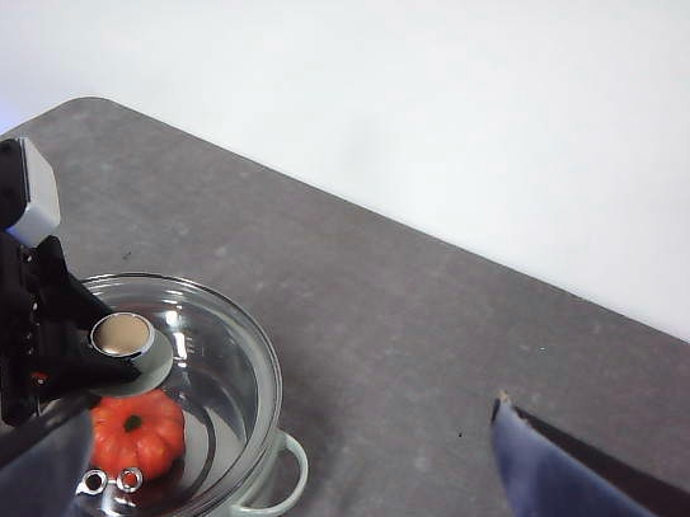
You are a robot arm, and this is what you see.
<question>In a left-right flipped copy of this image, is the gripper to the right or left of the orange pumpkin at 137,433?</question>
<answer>left</answer>
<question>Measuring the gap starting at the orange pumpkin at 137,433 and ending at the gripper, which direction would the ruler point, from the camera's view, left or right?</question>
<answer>right</answer>
